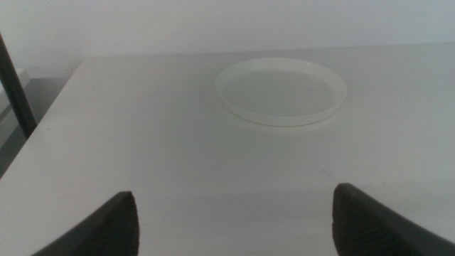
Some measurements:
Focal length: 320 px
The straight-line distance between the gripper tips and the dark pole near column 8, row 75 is 37 cm.
